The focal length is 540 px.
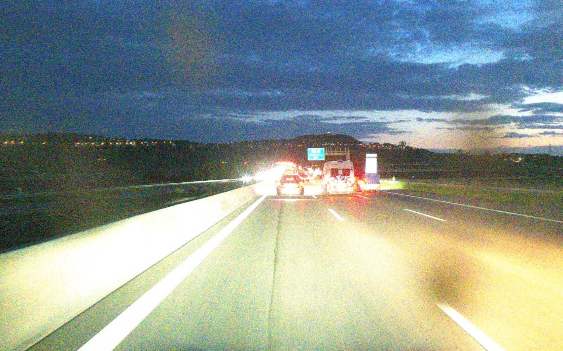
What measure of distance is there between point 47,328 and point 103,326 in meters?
0.57

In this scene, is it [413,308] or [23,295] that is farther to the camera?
[413,308]

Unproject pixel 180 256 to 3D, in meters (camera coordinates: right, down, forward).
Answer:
(-1.88, 1.43, 10.17)

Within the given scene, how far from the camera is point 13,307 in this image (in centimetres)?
483

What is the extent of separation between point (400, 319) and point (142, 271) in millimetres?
4322

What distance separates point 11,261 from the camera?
4965 millimetres

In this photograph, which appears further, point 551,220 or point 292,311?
point 551,220

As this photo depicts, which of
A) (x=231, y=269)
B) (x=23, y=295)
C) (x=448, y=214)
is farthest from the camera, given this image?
(x=448, y=214)

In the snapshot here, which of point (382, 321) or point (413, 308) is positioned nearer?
point (382, 321)

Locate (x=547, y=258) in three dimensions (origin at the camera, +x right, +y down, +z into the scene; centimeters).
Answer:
(483, 144, 971)

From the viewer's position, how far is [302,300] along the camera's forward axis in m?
6.57

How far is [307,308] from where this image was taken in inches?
248

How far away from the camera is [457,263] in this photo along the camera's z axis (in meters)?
9.42

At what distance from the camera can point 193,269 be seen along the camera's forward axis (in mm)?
8764

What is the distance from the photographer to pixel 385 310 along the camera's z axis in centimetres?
614

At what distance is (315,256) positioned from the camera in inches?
400

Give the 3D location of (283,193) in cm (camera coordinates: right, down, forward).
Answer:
(10, 105, 3338)

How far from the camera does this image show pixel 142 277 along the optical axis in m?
8.04

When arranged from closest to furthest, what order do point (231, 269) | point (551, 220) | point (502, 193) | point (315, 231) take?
point (231, 269) → point (315, 231) → point (551, 220) → point (502, 193)

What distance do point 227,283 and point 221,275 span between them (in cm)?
57

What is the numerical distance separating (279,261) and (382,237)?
443 centimetres

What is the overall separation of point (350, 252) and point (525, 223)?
865cm

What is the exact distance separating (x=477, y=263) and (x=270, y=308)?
4655 mm
